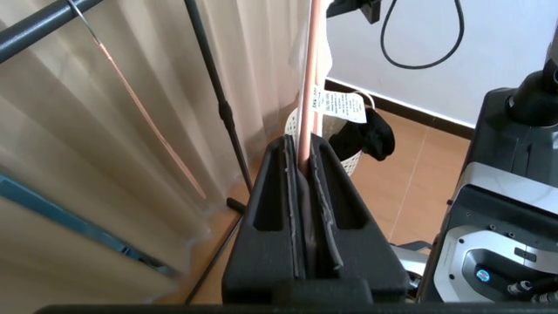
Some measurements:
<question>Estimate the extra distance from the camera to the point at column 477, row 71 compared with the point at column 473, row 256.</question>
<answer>3.0 ft</answer>
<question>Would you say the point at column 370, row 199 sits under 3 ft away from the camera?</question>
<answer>No</answer>
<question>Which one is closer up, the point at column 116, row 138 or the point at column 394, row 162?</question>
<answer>The point at column 116, row 138</answer>
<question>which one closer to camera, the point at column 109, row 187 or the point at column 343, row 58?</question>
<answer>The point at column 109, row 187</answer>
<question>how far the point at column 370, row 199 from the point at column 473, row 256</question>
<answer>3.5 ft</answer>
